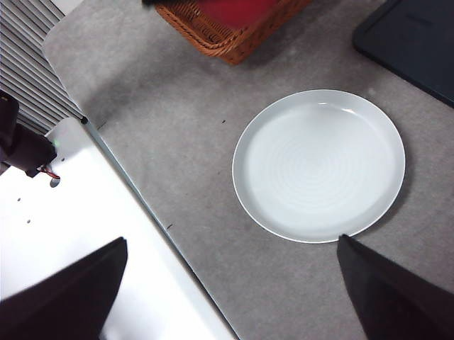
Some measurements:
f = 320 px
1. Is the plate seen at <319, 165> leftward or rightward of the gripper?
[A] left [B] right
[B] right
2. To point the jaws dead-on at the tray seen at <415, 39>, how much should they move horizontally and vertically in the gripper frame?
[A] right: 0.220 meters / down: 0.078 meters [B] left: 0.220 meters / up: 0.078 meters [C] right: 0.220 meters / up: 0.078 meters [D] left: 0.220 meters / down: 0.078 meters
[C] right: 0.220 meters / up: 0.078 meters
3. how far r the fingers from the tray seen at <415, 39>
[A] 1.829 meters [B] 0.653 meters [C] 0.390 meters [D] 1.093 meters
[C] 0.390 meters
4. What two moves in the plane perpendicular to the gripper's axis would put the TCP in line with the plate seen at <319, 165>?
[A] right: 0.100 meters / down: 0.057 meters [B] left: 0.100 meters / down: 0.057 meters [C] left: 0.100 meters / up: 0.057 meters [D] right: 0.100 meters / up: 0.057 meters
[A] right: 0.100 meters / down: 0.057 meters
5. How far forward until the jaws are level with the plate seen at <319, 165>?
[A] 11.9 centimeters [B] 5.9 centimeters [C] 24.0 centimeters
[C] 24.0 centimeters
